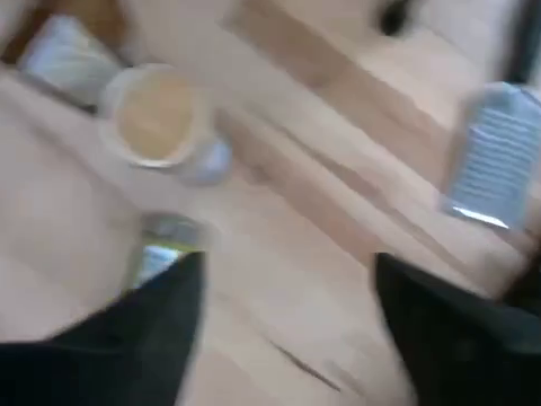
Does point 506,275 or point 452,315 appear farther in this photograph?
point 506,275

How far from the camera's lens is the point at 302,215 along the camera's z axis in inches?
12.25

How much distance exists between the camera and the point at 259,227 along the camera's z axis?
0.31 metres

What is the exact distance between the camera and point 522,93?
0.31m

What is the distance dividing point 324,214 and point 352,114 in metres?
0.09

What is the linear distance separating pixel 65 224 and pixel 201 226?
120 millimetres

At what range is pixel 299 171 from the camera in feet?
1.02

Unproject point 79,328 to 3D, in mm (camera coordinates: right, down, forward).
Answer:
(-33, 21, 60)

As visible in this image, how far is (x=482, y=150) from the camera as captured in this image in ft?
1.01

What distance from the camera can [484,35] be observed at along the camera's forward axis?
314 mm

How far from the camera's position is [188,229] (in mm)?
311

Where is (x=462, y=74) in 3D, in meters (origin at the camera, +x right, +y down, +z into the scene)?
(0.162, -0.108, 0.313)

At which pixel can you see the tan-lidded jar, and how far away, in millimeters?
[156,116], 201 millimeters

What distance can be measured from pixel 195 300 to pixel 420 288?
0.05 meters

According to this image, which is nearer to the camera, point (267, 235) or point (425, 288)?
point (425, 288)

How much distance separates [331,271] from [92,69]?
0.23 metres

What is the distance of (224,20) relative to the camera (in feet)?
1.04
